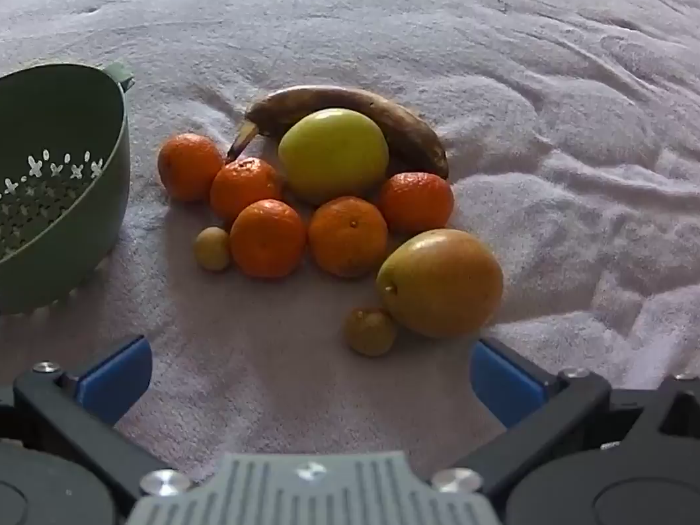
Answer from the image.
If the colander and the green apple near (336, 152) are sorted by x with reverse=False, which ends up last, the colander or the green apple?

The green apple.

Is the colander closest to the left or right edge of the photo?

Left.

